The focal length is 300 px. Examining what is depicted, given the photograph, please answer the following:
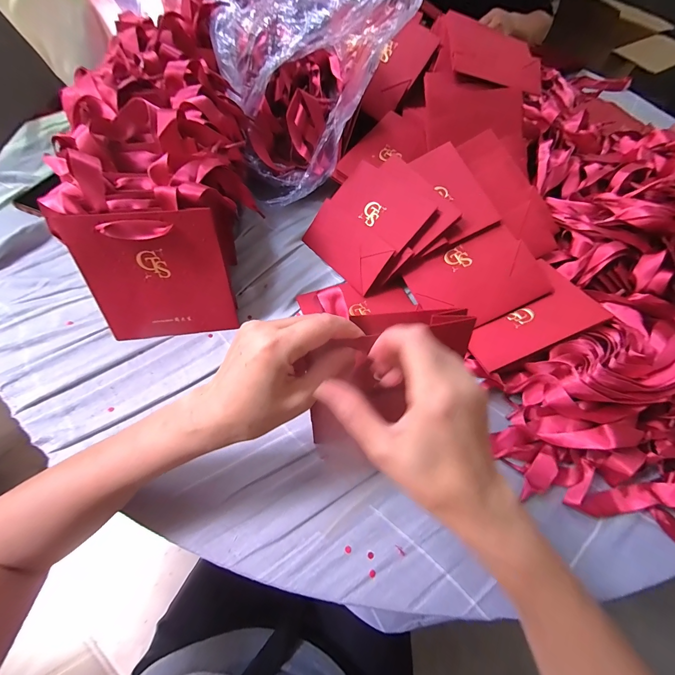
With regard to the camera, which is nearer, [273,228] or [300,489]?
[300,489]

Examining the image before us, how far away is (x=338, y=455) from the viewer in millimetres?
302

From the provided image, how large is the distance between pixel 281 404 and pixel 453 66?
0.528 meters

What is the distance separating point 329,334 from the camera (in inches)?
7.82

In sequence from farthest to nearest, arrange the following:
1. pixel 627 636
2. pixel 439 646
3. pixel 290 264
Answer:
pixel 627 636 → pixel 439 646 → pixel 290 264

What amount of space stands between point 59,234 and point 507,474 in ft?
1.618

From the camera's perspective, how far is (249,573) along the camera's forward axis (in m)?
0.254

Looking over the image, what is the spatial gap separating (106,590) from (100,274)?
3.388 ft

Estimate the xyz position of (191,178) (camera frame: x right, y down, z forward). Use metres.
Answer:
(-0.147, -0.161, 0.304)

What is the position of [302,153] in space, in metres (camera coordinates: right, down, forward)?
(-0.054, -0.283, 0.463)

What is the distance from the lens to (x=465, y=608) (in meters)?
0.249

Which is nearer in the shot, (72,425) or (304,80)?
(72,425)

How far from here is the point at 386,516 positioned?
0.921 feet

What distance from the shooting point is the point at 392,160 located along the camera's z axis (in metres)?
0.424

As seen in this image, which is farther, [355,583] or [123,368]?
[123,368]

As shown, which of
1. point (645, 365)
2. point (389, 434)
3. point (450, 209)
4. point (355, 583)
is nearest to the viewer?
point (389, 434)

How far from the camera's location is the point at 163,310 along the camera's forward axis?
13.57 inches

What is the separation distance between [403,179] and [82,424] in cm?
47.3

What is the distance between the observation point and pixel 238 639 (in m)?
0.336

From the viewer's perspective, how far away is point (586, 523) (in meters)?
0.285

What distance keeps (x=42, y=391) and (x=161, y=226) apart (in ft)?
0.731

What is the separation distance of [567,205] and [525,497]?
381mm

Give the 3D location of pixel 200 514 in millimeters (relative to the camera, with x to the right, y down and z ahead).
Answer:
(-124, 159, 271)
